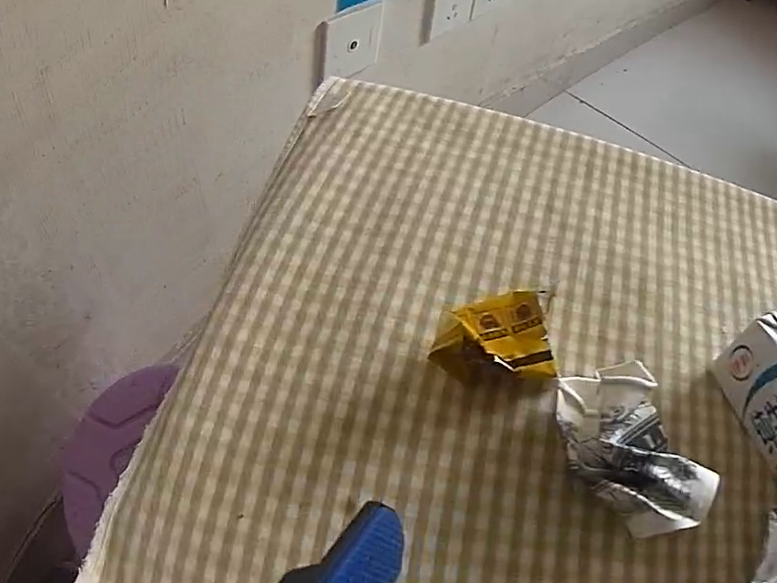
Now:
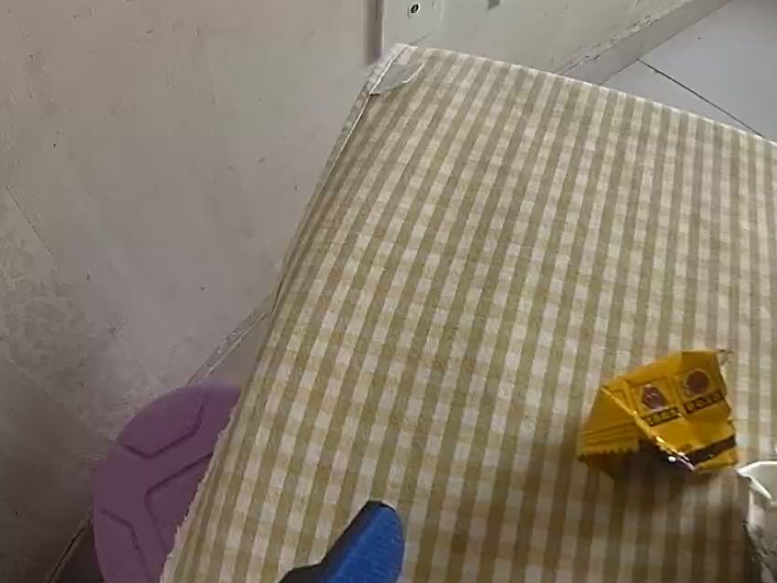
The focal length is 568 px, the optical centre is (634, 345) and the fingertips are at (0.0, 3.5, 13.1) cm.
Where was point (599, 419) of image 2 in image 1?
[448, 335]
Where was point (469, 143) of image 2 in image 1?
[379, 152]
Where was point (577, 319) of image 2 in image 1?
[447, 276]
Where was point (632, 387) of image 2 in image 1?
[474, 313]
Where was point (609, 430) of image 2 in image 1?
[450, 338]
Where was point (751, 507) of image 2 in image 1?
[561, 404]
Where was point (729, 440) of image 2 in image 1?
[545, 354]
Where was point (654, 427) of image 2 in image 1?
[487, 342]
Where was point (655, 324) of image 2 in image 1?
[506, 282]
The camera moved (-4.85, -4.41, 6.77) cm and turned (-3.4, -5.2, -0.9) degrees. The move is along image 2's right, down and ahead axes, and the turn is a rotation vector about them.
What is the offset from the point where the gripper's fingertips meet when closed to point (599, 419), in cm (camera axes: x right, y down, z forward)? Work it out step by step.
In image 1: (448, 335)
Lens distortion: small
With the camera's turn undone = (448, 335) rotated by (3.4, 5.2, 0.9) degrees = (504, 299)
Shift in y = 299 - 419 = -120 px
Pixels from centre = 299 - 345 = -46 px
Depth = (focal length · move down - pixels from centre · move ahead) / shift = (568 · (-4.41) - (-46) · 6.77) / (-120) = (-2504.88 - (-311.42)) / (-120) = -2193.46 / (-120) = 18.3 cm
Right of the camera = (x - centre x) · depth / focal length = (599 - 634) · 18.3 / 568 = -1.1 cm
Down from the camera = (y - centre y) · depth / focal length = (419 - 345) · 18.3 / 568 = 2.4 cm
Offset = (right, down, depth) - fingertips = (-1.1, 2.4, 18.3) - (0.0, 3.5, 13.1) = (-1.1, -1.1, 5.2) cm
Between the fingers? no
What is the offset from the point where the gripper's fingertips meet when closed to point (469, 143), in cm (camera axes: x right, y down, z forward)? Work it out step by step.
In image 1: (379, 152)
Lens distortion: too large to triangulate
Estimated depth ≈ 24.7 cm
Right of the camera ≈ -7.8 cm
Down from the camera ≈ -9.5 cm
Offset = (right, down, depth) - fingertips = (-7.8, -9.5, 24.7) - (0.0, 3.5, 13.1) = (-7.8, -13.0, 11.6) cm
Between the fingers? no
